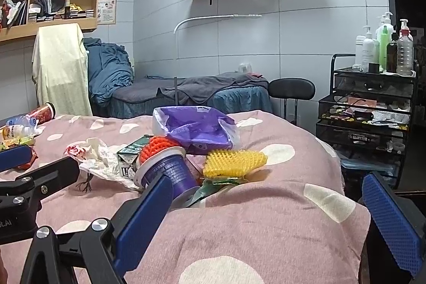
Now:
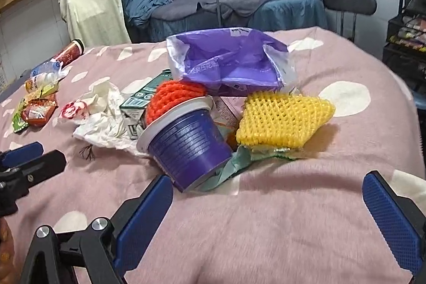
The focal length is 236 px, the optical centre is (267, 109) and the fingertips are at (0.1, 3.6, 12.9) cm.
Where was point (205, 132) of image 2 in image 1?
[182, 168]
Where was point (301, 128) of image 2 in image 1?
[244, 164]
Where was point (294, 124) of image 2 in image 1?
[239, 162]
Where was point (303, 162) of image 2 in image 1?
[247, 183]
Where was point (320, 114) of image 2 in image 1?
[257, 160]
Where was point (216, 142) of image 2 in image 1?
[189, 175]
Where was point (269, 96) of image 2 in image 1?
[222, 151]
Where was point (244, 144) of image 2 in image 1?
[208, 177]
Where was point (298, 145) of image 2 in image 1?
[243, 174]
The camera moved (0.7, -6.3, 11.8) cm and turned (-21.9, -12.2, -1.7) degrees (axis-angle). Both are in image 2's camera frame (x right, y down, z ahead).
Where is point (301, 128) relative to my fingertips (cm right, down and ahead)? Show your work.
Match in image 1: (244, 164)
Lens distortion: small
Without the rotation = (244, 164) rotated by (21.9, 12.2, 1.7) degrees = (295, 72)
Shift in y = 72 − 128 = -56 px
Pixels from centre = 72 − 109 = -37 px
Depth = (focal length × move down − pixels from centre × move ahead) / shift = (236 × (-6.3) − (-37) × 11.8) / (-56) = (-1486.8 − (-436.6)) / (-56) = -1050.2 / (-56) = 18.8 cm
Right of the camera = (x − centre x) × depth / focal length = (301 − 267) × 18.8 / 236 = 2.7 cm
Down from the camera = (y − centre y) × depth / focal length = (128 − 109) × 18.8 / 236 = 1.5 cm
Offset = (right, down, depth) − fingertips = (2.7, 1.5, 18.8) − (0.1, 3.6, 12.9) = (2.6, -2.1, 5.9) cm
Is that point where the fingertips would close? no
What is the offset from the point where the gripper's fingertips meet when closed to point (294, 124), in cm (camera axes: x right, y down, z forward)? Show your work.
Match in image 1: (239, 162)
Lens distortion: small
Without the rotation = (239, 162) rotated by (21.9, 12.2, 1.7) degrees = (290, 70)
Shift in y = 70 − 124 = -54 px
Pixels from centre = 70 − 109 = -39 px
Depth = (focal length × move down − pixels from centre × move ahead) / shift = (236 × (-6.3) − (-39) × 11.8) / (-54) = (-1486.8 − (-460.2)) / (-54) = -1026.6 / (-54) = 19.0 cm
Right of the camera = (x − centre x) × depth / focal length = (294 − 267) × 19.0 / 236 = 2.2 cm
Down from the camera = (y − centre y) × depth / focal length = (124 − 109) × 19.0 / 236 = 1.2 cm
Offset = (right, down, depth) − fingertips = (2.2, 1.2, 19.0) − (0.1, 3.6, 12.9) = (2.1, -2.4, 6.1) cm
Is that point where the fingertips would close? no
